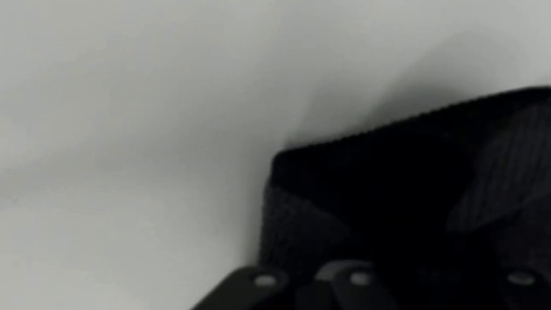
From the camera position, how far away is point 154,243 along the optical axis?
181 millimetres

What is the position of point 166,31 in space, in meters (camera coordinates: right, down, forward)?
(-0.031, -0.036, 0.187)

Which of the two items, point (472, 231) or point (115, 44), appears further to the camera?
point (115, 44)

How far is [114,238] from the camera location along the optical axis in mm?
182

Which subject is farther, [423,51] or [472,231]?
[423,51]

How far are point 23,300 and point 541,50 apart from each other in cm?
16.6

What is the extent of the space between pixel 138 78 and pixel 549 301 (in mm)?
126

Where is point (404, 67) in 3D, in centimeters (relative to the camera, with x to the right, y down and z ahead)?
(3.8, -2.6, 18.5)

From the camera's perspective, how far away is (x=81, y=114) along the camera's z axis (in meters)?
0.185

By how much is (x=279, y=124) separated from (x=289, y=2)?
0.036 m

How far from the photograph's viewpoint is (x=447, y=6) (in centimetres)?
18.7

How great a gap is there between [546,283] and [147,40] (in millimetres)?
126

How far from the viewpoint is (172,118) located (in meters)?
0.185

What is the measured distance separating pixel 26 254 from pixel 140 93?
5.6 centimetres

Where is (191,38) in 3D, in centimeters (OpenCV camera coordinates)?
(-2.4, -3.4, 18.7)

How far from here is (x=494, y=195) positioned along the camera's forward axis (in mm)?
150

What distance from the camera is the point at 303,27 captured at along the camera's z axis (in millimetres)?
187

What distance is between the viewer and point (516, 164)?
151 millimetres

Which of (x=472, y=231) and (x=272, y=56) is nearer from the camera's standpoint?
(x=472, y=231)

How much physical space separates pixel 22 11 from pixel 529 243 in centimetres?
15.3

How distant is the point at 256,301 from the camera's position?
0.390 feet
